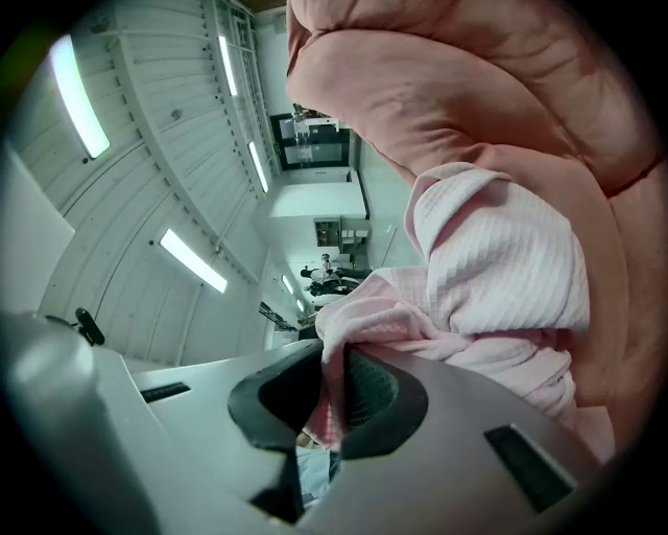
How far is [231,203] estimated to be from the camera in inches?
110.04

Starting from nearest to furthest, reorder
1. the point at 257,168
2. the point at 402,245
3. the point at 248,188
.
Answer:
the point at 402,245, the point at 257,168, the point at 248,188

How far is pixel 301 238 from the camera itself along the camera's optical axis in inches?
164.12

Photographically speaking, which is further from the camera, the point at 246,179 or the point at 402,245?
the point at 246,179

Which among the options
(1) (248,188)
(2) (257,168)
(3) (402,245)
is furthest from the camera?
(1) (248,188)

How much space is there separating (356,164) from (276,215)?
10.084ft

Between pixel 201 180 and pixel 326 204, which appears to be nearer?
pixel 201 180

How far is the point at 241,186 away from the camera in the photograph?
312.6 centimetres

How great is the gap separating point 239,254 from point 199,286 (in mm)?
1292

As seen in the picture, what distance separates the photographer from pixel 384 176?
2369 millimetres

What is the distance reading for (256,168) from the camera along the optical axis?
2977 mm

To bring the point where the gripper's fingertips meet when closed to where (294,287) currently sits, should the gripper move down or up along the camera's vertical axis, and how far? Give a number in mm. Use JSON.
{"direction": "down", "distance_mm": 682}

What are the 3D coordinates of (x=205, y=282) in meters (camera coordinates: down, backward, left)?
(0.222, -1.768, 1.720)

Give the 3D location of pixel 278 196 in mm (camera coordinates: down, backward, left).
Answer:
(-1919, -4068, 1553)

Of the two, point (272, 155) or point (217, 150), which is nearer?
point (217, 150)

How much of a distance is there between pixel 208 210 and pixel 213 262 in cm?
89.9

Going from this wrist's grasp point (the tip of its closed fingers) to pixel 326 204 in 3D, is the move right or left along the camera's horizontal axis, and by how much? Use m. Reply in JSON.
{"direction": "left", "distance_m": 0.187}

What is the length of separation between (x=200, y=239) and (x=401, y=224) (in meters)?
2.962

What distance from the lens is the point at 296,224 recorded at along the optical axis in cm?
376.5

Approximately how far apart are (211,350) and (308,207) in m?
3.581

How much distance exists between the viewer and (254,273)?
3543 millimetres

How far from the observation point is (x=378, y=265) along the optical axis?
302.1cm

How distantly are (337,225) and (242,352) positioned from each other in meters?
3.663

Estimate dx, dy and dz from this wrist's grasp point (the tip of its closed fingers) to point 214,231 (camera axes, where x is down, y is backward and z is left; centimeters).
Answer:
(-60.2, -203.6, 189.3)

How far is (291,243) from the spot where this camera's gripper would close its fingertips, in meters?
4.447

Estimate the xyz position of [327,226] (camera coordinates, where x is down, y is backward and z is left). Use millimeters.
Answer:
(-953, -3722, 164)

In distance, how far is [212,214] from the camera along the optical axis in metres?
2.293
